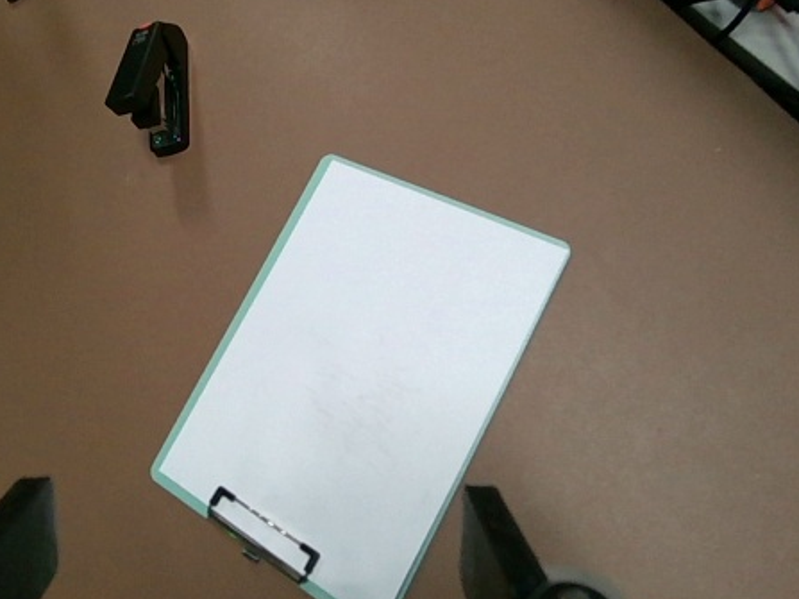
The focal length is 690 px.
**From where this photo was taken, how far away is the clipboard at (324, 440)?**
0.519 m.

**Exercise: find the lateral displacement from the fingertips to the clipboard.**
0.025 m to the right.

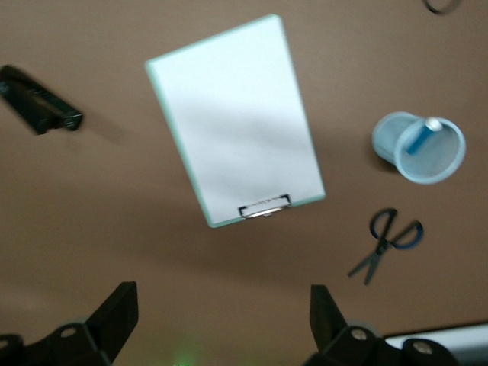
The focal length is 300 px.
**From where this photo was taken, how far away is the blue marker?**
0.367 m.

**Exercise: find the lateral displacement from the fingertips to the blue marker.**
0.248 m to the right.

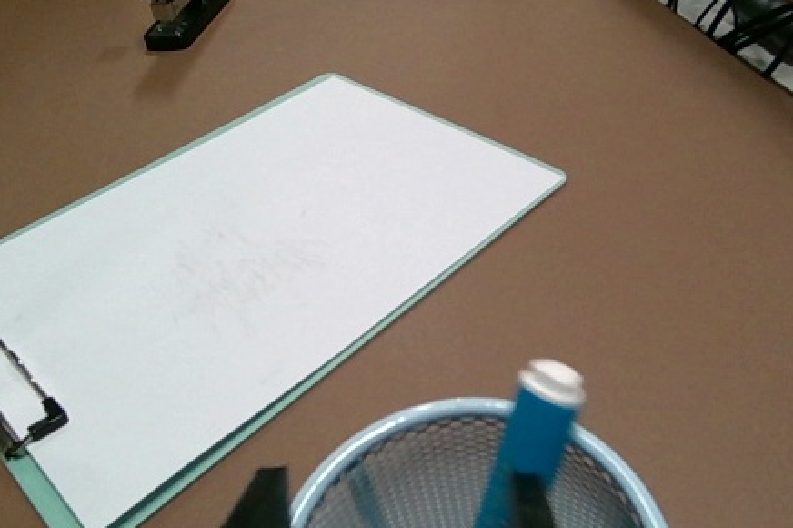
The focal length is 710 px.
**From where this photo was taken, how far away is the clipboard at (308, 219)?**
0.399 m.

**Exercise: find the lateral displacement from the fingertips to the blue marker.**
0.033 m to the right.

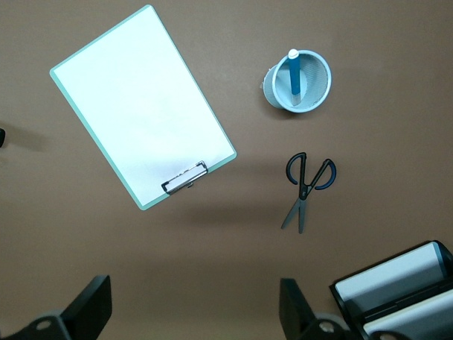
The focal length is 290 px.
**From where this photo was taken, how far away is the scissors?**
0.566 m.

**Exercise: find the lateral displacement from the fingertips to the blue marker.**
0.122 m to the right.

